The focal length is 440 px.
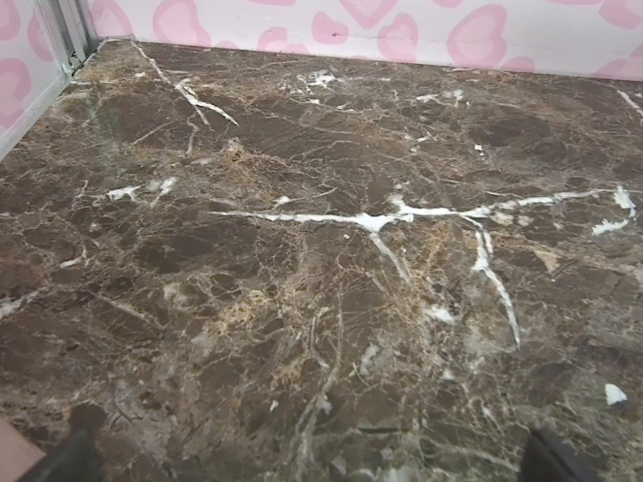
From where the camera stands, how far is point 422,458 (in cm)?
19.3

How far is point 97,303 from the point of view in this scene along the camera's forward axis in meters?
0.228

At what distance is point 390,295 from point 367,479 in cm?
8.6

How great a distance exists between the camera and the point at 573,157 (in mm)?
325

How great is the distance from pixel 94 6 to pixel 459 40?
0.370 meters

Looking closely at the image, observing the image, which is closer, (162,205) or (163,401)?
(163,401)

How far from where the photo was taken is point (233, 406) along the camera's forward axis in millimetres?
200

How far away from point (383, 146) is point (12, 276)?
9.71 inches

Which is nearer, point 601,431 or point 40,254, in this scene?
point 601,431

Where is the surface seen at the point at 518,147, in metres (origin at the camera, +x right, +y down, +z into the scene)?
(0.147, -0.067, 0.329)

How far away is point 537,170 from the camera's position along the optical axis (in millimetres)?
315

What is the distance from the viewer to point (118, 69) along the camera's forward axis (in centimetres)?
37.1

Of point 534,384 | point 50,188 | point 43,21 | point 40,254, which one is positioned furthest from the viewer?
point 43,21

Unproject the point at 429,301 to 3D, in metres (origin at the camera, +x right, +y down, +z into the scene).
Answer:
(0.058, 0.030, 0.241)

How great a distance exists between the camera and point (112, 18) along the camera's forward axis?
429 mm

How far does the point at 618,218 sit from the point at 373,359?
191 millimetres

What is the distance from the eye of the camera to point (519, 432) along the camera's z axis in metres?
0.202

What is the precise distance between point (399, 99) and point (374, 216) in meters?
0.133

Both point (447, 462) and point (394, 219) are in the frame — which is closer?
point (447, 462)

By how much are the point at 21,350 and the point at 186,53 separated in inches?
11.22

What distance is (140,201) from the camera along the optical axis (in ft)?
0.901

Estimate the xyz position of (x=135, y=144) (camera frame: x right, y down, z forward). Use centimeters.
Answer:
(-13.7, -6.7, 31.0)

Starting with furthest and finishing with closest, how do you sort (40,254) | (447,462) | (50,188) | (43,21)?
1. (43,21)
2. (50,188)
3. (40,254)
4. (447,462)
